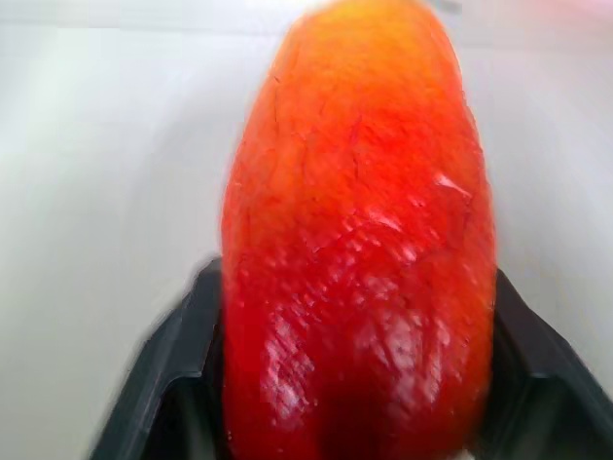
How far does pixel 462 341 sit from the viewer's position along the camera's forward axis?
5.6 centimetres

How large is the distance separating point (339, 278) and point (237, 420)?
0.086 feet

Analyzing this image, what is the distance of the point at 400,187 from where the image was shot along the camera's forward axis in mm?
57

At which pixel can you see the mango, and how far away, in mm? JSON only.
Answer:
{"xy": [354, 240], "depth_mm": 54}

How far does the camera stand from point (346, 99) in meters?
0.06

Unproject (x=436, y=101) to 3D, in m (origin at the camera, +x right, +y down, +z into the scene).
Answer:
(0.022, -0.021, 0.064)

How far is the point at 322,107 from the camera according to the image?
0.06 metres

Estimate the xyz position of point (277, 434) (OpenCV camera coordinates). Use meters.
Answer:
(-0.004, 0.029, 0.055)

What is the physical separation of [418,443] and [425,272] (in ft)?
0.08

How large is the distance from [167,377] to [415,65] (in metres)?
0.06

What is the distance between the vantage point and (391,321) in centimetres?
5.3

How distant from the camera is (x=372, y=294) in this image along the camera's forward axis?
5.3 cm

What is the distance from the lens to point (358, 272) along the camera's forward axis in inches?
2.12

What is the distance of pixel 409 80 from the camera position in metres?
0.07
